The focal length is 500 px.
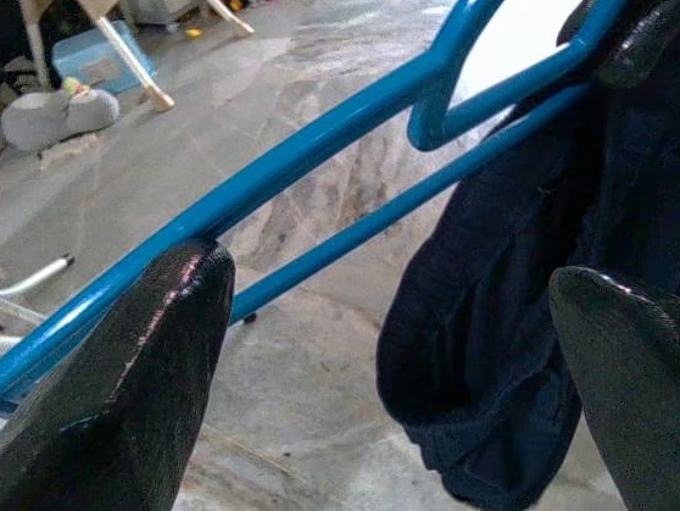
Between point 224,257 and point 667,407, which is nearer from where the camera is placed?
point 667,407

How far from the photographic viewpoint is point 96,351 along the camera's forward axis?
0.214 feet

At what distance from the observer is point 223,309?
93mm

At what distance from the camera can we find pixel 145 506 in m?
0.07

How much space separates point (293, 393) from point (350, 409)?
0.11m

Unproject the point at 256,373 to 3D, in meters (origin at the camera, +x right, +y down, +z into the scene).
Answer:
(-0.154, 0.219, 0.922)

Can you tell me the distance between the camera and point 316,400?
86.3 centimetres

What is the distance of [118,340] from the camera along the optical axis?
0.219 feet

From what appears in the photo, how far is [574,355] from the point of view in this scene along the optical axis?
0.10m

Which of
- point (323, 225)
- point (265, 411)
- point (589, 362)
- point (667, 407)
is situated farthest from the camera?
point (323, 225)

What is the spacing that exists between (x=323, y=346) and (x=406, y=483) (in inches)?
11.10

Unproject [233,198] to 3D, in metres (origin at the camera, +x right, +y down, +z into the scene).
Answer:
(-0.022, -0.012, 0.103)

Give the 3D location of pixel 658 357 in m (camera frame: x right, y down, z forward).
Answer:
(0.046, 0.015, 0.069)

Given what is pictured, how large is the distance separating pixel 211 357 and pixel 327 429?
78.5 centimetres

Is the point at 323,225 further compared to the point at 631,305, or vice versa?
the point at 323,225

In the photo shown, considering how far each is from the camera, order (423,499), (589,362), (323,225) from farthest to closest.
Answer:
(323,225) → (423,499) → (589,362)

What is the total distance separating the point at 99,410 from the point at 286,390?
33.89 inches

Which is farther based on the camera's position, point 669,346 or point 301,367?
point 301,367

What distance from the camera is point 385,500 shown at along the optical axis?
73.9 centimetres

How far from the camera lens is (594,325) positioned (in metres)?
0.09

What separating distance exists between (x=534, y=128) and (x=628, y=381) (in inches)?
3.89

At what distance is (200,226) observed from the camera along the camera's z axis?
102mm

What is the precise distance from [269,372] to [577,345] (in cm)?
86.6
